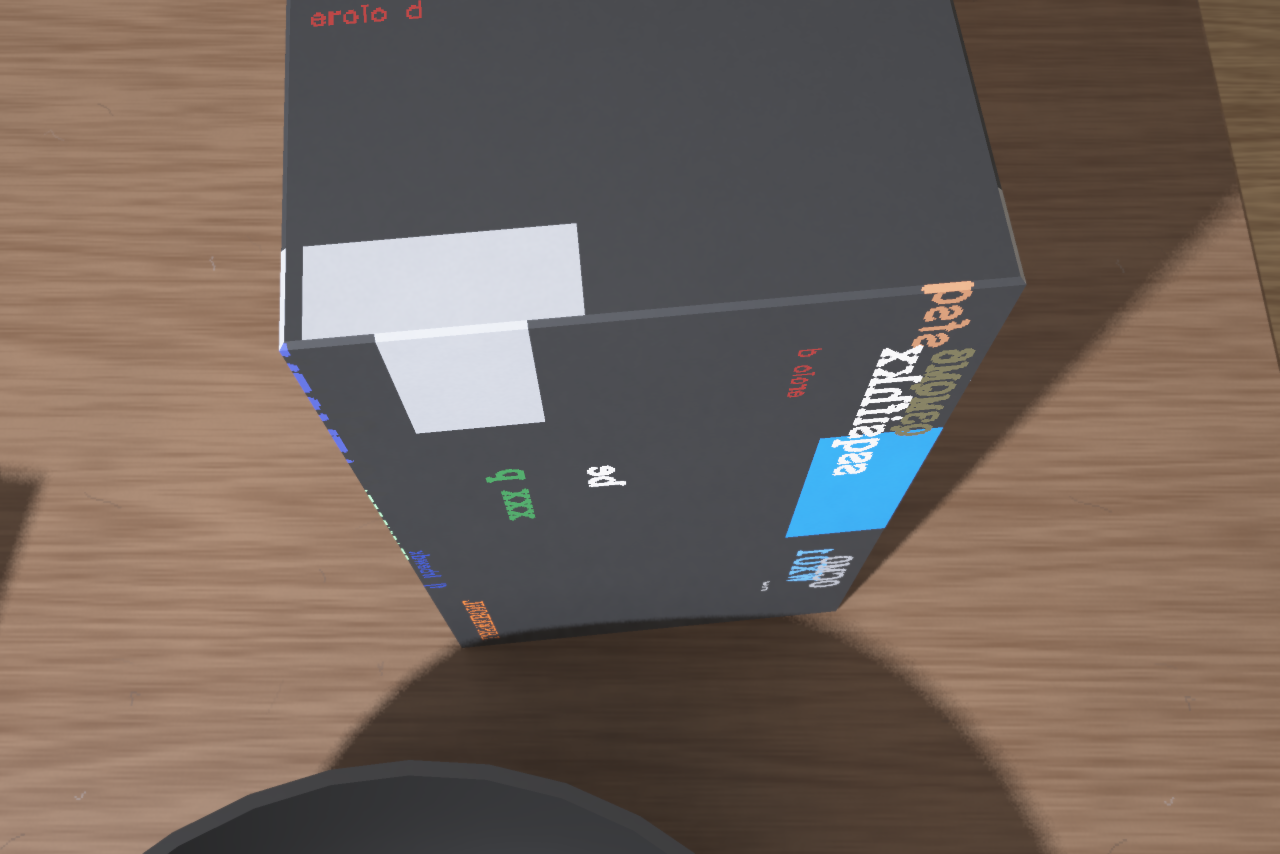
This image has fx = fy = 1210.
What's the depth of the box at pixel column 636, row 290 in this frame in cm? -> Around 15.2 cm.
how far away is the spot at pixel column 267, row 805 from the camera in this shot
Measure in cm. -> Around 23.9 cm.
Depth of the spot at pixel column 519, row 482 from the viewer in cm? -> Around 20.0 cm.
How much distance separates the camera from the spot at pixel column 847, row 534 in cm? -> Around 24.5 cm.
